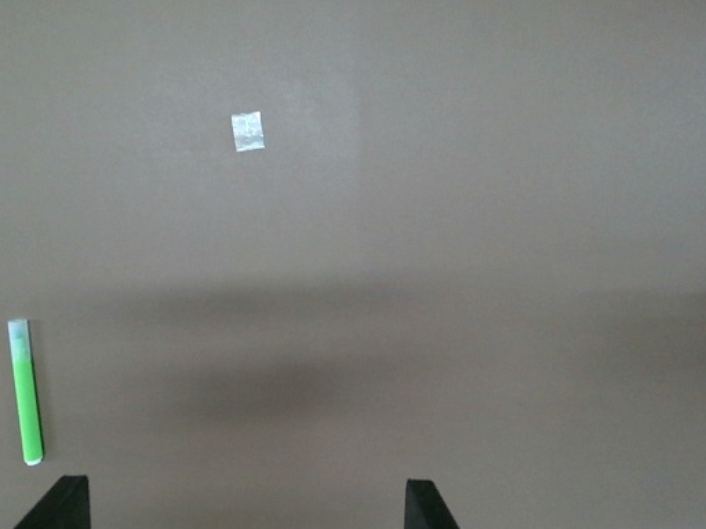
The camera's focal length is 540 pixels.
**How far in front of the end effector tip, along its axis, is the green pen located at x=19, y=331? Measure in centimetres. No need to be exact.**
30 cm

**Quick one: is the green pen leftward of the tool tip? True or false?**
True

